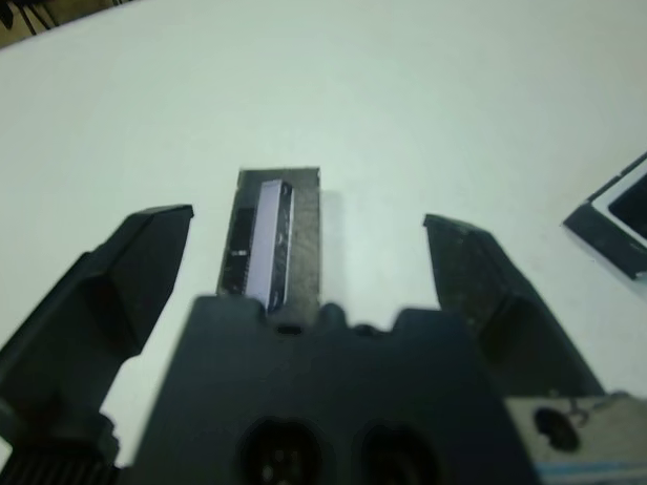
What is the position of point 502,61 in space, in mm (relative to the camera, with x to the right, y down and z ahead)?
(164, -167, 293)

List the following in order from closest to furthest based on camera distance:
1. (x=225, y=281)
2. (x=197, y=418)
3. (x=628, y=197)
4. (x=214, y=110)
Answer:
(x=197, y=418), (x=225, y=281), (x=628, y=197), (x=214, y=110)

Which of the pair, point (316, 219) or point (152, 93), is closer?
point (316, 219)

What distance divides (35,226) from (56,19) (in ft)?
7.426

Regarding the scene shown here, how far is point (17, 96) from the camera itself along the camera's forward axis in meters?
0.308

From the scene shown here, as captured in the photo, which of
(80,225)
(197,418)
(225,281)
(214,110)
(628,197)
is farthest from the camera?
(214,110)

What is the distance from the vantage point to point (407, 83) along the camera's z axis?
28.1 cm

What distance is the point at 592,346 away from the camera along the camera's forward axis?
0.527 feet

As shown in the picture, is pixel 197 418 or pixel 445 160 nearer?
pixel 197 418

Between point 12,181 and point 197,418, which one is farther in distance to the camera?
point 12,181

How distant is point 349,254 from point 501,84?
21.5 centimetres

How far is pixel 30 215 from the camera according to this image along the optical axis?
0.219 metres

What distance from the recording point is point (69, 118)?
28.1 centimetres

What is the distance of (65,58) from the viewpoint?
1.126ft

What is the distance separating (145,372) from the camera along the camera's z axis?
16.0 cm

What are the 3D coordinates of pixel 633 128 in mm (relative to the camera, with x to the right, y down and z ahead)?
(237, -87, 242)

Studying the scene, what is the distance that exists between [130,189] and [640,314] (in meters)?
0.331

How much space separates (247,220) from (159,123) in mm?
168

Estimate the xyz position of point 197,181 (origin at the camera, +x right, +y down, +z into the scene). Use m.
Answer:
(-0.095, -0.047, 0.231)

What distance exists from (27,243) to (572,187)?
1.237 feet

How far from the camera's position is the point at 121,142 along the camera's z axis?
259 mm

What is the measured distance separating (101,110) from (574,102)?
0.415 meters

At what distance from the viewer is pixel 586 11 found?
0.344m
